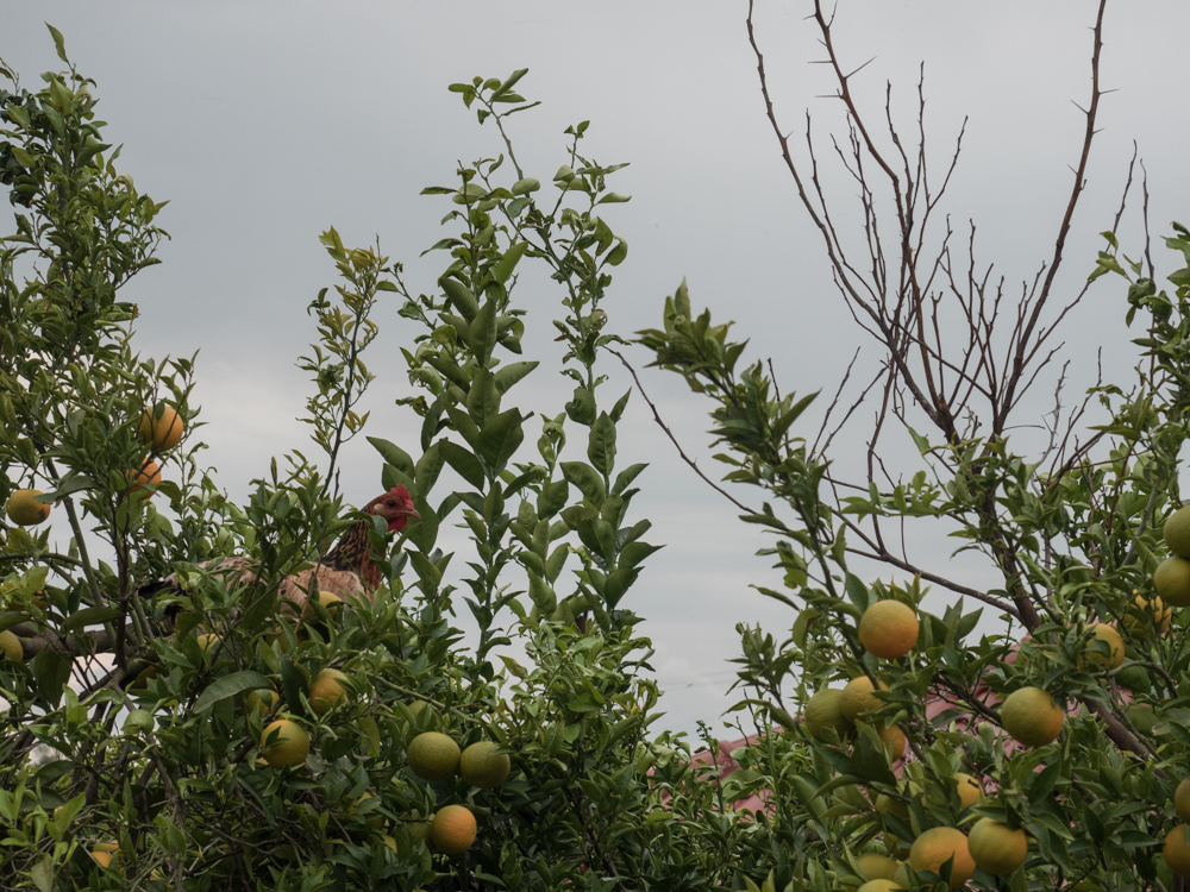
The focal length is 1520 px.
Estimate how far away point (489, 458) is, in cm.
238.5
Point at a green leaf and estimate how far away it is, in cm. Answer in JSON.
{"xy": [230, 689], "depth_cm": 195.8}
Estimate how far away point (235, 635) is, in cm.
202.9
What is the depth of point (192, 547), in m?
2.753
